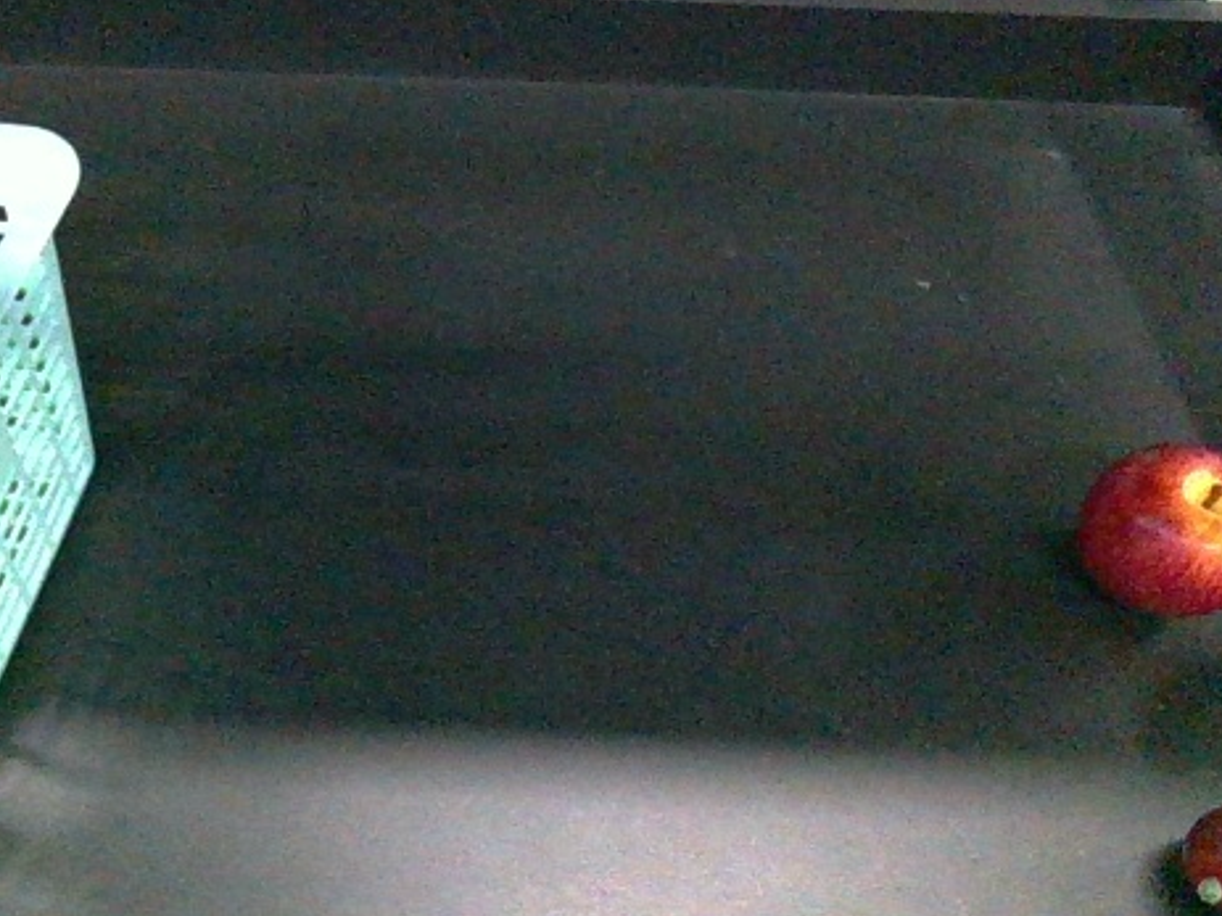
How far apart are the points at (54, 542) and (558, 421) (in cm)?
29.5
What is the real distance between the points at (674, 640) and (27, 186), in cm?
37.1
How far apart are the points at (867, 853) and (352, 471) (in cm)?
31.2
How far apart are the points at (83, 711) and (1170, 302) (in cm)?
69.9
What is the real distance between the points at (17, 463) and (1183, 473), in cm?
54.9
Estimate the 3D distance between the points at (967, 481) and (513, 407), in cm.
27.1
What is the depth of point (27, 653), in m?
0.49
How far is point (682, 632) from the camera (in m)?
0.53
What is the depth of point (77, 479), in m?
0.54
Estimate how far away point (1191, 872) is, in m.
0.43
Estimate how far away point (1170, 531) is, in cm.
49.0
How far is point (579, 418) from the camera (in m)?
0.63
